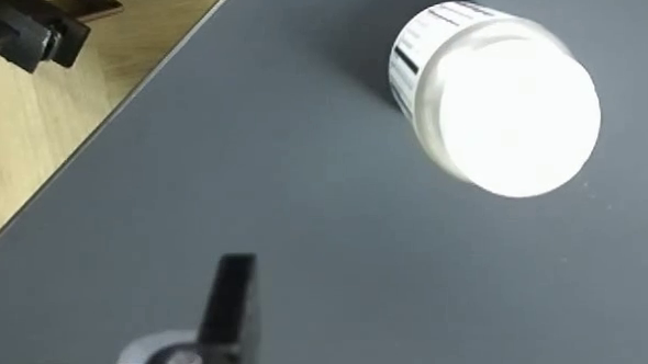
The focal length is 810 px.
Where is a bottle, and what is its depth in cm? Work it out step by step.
Pixel: (501, 109)
Opposite edges: (431, 158), (554, 36)
Span in the image = sqrt((554 - 431)**2 + (158 - 36)**2) = 173 px
Physical span ~ 4.7 cm
Depth = focal length * physical span / span in the image = 810 * 4.7 / 173 = 22.0 cm
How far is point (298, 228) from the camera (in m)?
0.335
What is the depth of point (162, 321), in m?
0.345
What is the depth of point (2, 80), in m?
1.060
